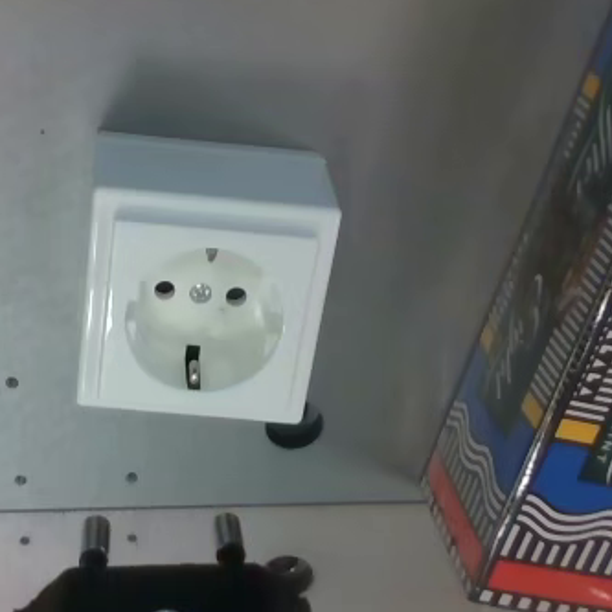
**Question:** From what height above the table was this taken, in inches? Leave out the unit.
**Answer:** 12.0

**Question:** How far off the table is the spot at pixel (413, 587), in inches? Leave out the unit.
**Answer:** 0.0

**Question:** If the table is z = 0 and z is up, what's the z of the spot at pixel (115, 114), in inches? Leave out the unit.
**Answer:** 0.0

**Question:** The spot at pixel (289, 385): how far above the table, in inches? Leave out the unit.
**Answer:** 1.9

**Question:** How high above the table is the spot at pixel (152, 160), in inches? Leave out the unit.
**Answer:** 0.8

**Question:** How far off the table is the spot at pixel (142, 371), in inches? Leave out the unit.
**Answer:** 2.0

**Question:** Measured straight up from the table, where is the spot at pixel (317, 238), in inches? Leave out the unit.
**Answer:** 1.9

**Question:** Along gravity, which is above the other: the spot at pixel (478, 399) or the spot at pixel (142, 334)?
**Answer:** spot at pixel (142, 334)

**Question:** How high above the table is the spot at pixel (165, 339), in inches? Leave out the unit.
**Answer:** 1.4

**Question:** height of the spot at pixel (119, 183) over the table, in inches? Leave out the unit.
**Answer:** 1.6

